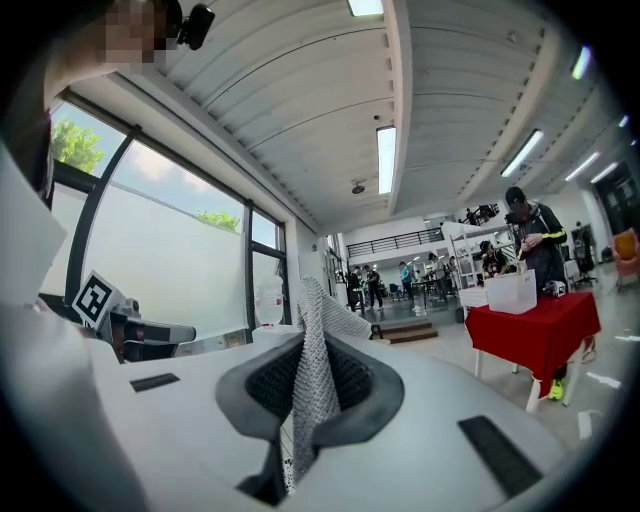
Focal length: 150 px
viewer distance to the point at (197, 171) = 4 ft.
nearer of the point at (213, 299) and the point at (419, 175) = The point at (213, 299).
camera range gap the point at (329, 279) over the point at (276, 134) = 4 ft.
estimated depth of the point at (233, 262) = 6 ft.
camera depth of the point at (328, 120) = 4 ft.
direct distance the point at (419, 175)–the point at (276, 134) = 8 ft.
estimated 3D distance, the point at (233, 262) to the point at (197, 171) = 4 ft.
